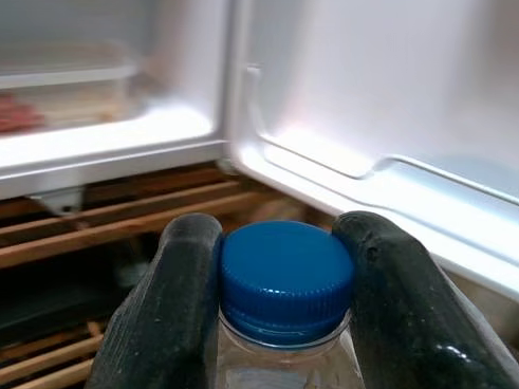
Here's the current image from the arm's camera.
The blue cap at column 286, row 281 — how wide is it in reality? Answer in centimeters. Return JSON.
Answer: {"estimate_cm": 2.5}
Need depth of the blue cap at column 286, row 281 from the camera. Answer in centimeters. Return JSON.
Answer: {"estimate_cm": 7.9}
